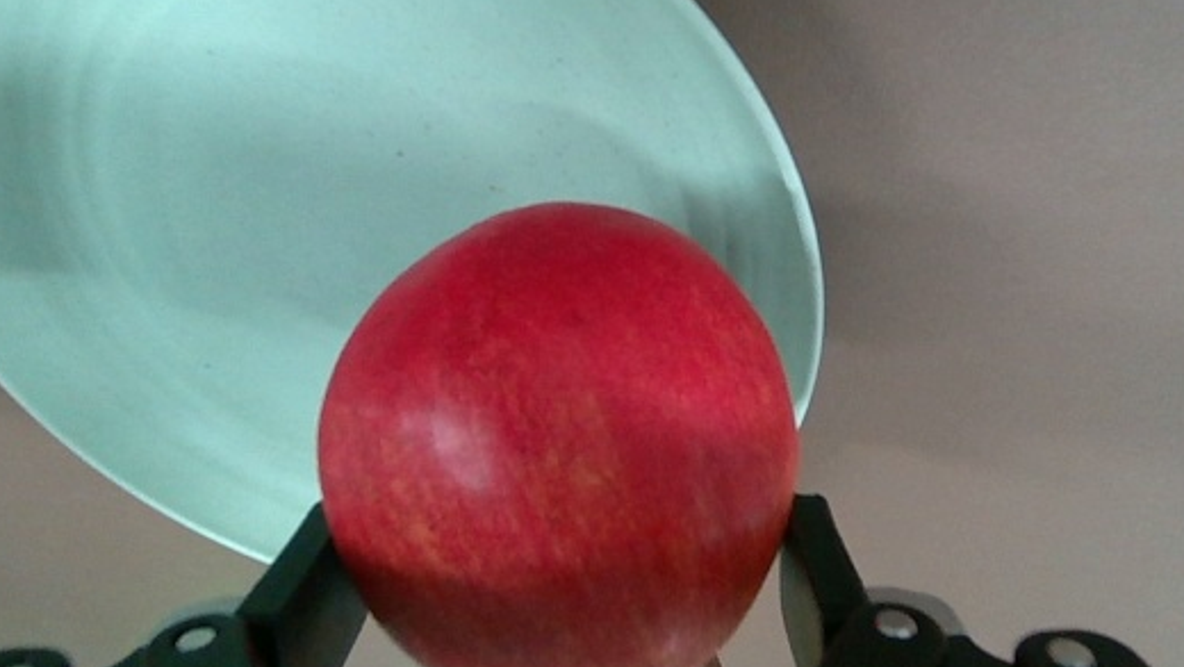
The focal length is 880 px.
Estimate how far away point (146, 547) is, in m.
0.315
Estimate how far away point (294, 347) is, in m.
0.238
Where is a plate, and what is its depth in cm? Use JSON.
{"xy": [244, 33], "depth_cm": 19.4}
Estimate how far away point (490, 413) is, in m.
0.111
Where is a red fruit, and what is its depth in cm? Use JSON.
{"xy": [558, 438], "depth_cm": 11.0}
